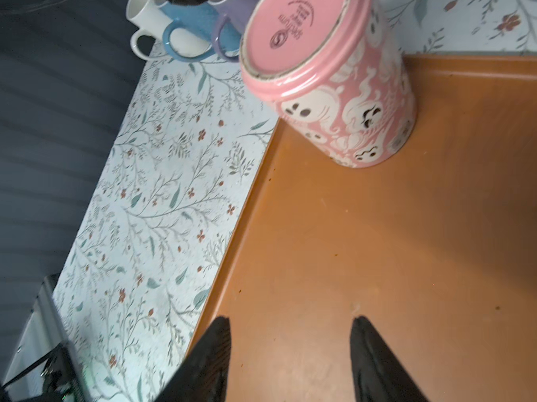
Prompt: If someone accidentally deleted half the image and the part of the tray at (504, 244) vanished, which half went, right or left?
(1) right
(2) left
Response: 1

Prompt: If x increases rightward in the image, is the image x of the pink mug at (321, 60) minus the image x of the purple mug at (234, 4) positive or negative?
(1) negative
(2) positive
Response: 2

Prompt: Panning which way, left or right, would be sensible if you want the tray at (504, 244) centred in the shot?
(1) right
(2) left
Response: 1

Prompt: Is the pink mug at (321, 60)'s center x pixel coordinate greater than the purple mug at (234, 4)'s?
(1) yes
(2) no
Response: 1

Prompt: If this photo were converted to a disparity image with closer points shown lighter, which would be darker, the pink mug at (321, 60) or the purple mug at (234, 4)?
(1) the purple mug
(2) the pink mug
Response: 1

